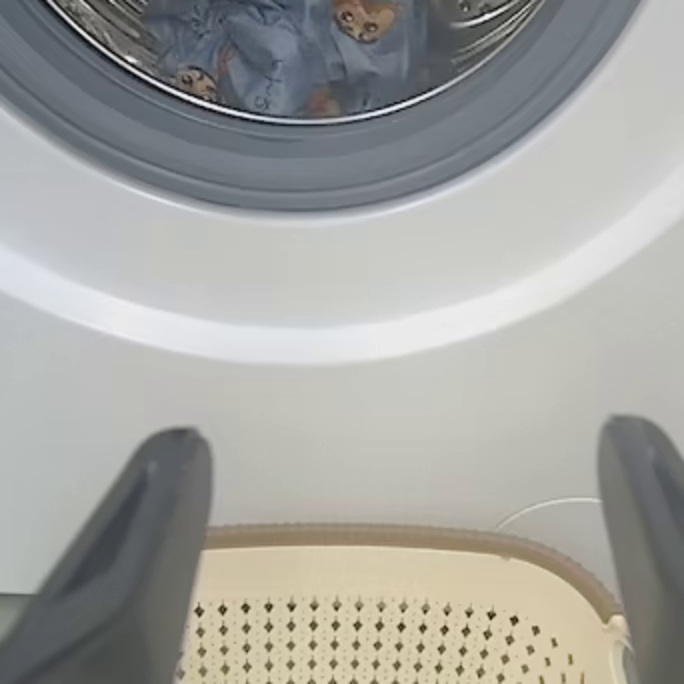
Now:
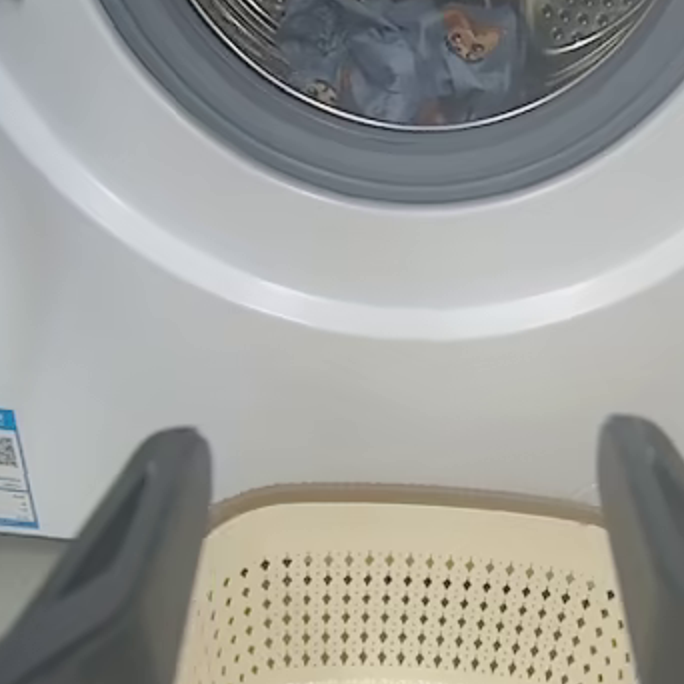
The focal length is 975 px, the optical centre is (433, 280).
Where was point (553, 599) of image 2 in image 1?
[474, 635]
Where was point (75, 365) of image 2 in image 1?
out of view
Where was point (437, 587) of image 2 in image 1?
[346, 629]
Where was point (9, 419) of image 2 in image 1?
out of view
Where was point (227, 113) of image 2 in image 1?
[73, 114]
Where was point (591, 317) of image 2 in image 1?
[502, 330]
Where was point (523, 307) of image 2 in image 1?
[427, 321]
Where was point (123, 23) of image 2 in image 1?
out of view
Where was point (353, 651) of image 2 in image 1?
out of view
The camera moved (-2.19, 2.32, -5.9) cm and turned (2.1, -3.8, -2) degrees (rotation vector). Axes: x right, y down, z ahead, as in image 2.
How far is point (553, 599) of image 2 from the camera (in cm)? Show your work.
Same point in image 1: (474, 635)
Lens distortion: small
Without the rotation = (474, 635) rotated by (-2.1, 3.8, 2) degrees = (527, 680)
Disparity in y = 680 - 599 = 81 px
Pixels from centre = 680 - 280 = 400 px
Depth = (focal length × move down - pixels from centre × move ahead) / disparity = (975 × 2.32 - 400 × (-5.9)) / 81 = (2262 - (-2360)) / 81 = 4622 / 81 = 57.1 cm
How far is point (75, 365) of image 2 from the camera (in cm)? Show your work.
Same point in image 1: out of view, so can't triangulate
Depth ≈ 55.8 cm
